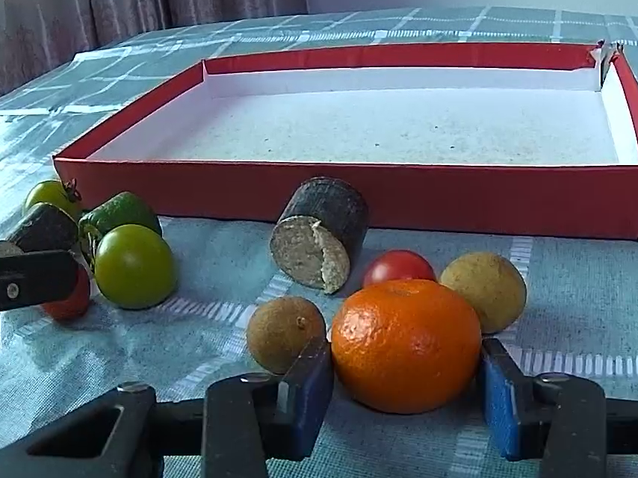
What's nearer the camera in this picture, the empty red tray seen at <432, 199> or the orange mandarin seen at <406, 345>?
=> The orange mandarin, I think.
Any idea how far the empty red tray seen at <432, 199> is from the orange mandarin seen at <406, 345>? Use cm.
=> I'd say 11.2 centimeters.
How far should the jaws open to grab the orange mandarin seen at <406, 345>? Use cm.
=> About 3.6 centimeters, judging by the image.
